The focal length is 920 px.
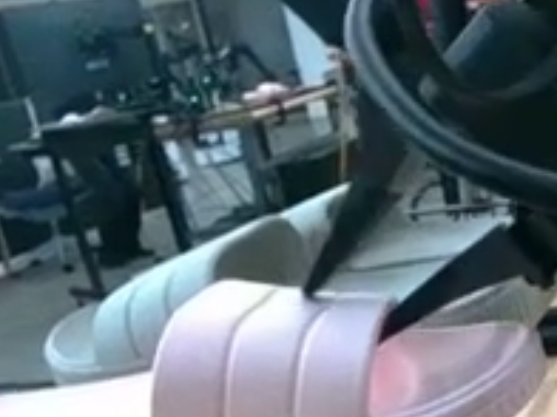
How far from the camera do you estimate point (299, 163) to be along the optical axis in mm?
4533

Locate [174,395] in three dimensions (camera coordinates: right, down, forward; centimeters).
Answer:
(-3.3, 6.3, 32.0)

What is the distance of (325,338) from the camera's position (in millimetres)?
311

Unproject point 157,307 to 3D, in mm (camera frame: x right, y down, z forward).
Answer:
(-49, 43, 419)

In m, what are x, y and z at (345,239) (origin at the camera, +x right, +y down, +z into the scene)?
(0.024, 0.011, 0.334)

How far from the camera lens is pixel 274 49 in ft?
16.974

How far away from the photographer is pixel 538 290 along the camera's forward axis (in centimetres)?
32.9

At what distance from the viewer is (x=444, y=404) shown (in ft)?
0.967

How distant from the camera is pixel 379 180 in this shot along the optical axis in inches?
12.61

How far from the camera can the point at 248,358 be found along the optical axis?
0.316 metres

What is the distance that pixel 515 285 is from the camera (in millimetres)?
327

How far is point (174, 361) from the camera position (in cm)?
32.4
